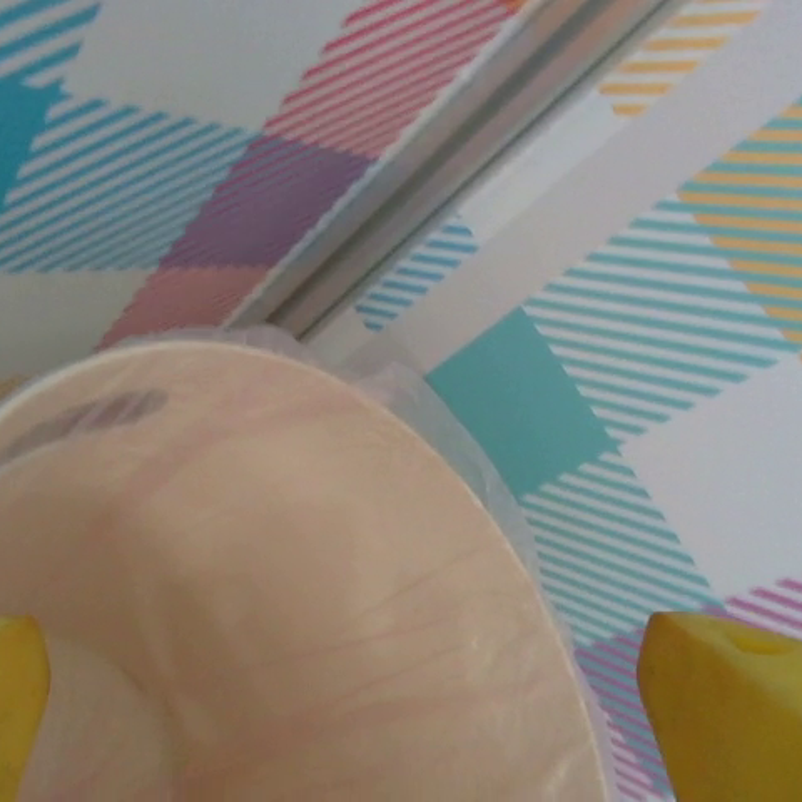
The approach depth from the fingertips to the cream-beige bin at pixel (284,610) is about 20cm.
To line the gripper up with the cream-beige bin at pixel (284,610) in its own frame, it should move 3cm left and 19cm down.
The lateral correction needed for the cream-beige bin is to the left.
